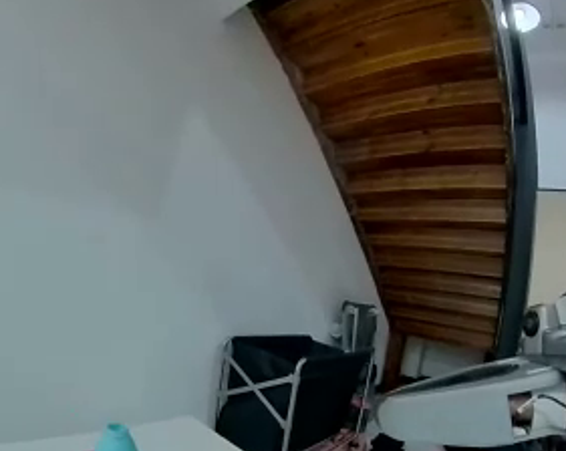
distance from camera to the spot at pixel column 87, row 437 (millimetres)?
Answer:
402 mm
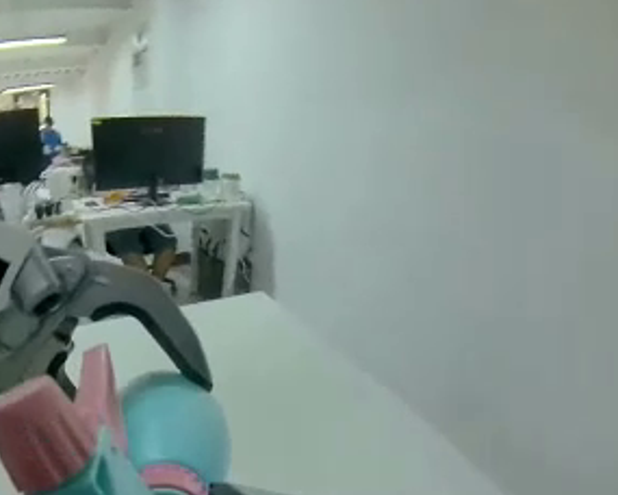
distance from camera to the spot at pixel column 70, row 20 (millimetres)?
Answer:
3264 mm
